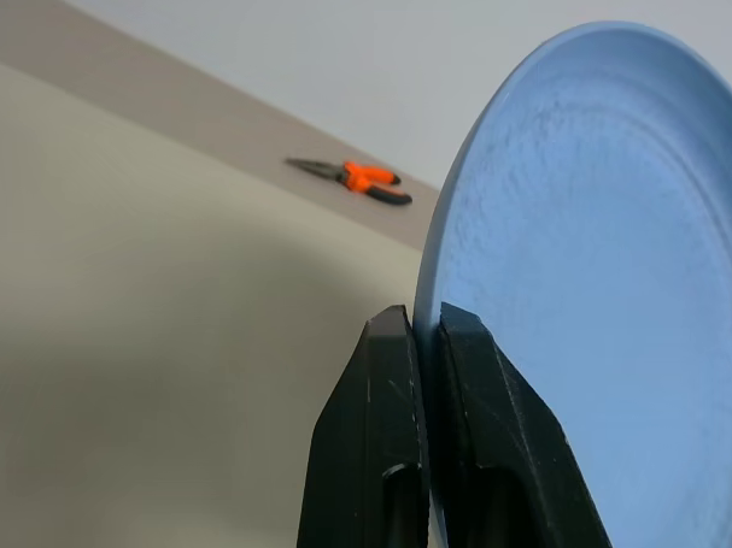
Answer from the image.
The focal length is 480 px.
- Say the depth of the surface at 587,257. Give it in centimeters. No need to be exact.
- About 15 cm.
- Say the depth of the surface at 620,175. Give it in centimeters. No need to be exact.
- About 16 cm.
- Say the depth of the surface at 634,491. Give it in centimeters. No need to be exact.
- About 14 cm.
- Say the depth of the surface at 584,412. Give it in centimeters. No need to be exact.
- About 14 cm.
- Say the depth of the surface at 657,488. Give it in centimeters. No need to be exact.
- About 15 cm.
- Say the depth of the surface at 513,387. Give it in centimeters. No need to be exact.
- About 7 cm.
